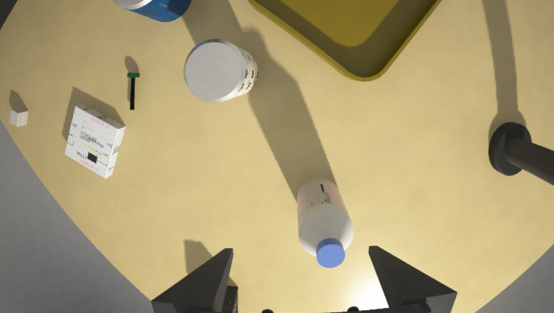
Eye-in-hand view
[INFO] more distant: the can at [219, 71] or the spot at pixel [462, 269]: the spot at pixel [462, 269]
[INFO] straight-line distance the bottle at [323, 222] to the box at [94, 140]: 36.3 cm
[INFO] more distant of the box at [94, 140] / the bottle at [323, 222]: the box
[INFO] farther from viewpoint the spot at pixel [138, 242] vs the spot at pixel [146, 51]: the spot at pixel [138, 242]
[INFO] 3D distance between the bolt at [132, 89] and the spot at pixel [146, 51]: 6.0 cm
